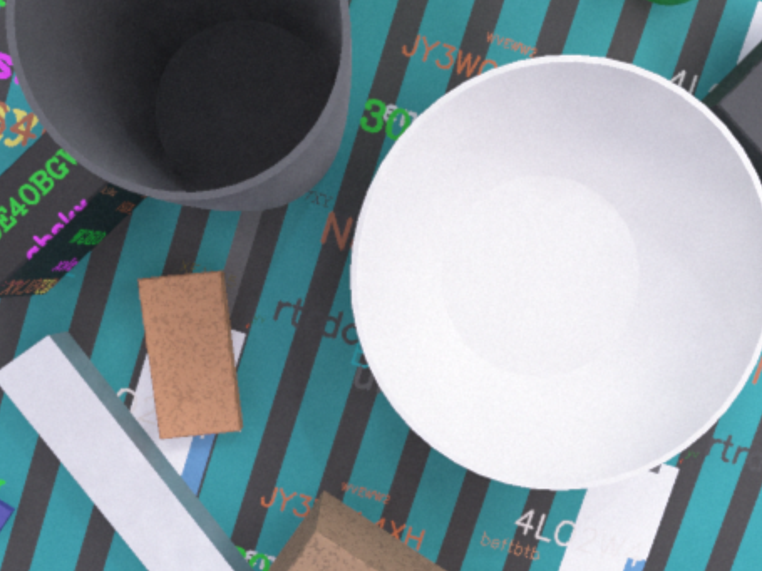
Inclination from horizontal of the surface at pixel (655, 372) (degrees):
36
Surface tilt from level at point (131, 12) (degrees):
86
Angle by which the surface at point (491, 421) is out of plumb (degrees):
51
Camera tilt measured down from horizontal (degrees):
88
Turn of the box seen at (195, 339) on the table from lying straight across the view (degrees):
84
